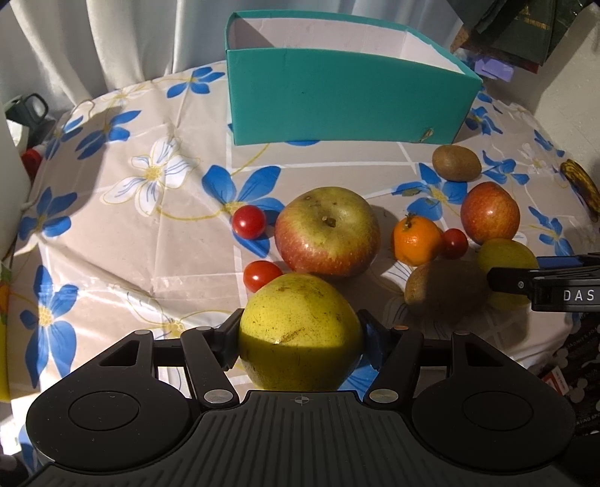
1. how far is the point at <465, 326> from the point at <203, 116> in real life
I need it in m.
0.362 m
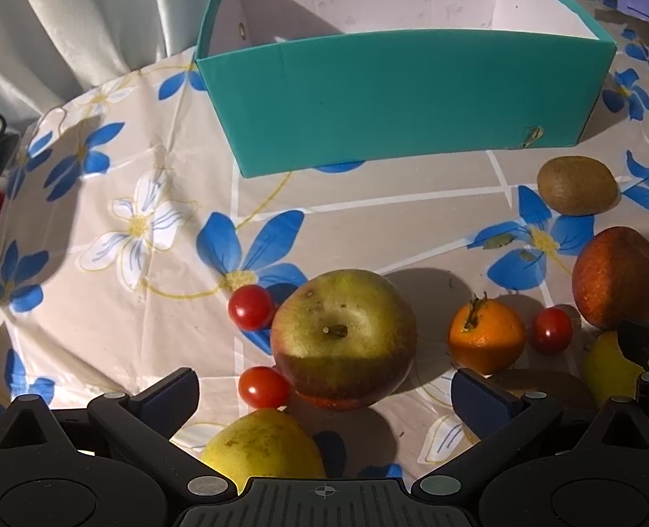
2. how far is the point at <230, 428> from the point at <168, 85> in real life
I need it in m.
0.367 m
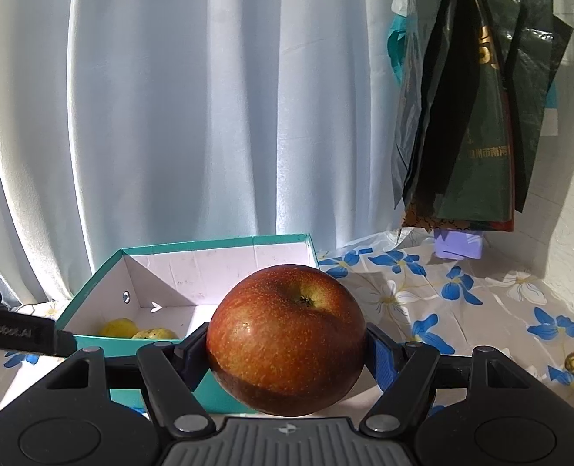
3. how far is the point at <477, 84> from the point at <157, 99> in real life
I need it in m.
0.440 m
